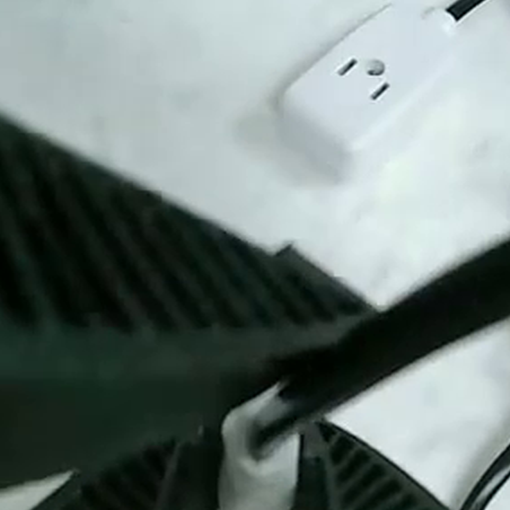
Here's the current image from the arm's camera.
The plug located at <367, 94> — how wide is it in reality? In inches, please.
Answer: 1.3
how long is the plug located at <367, 94>
In inches, please.
Answer: 2.2
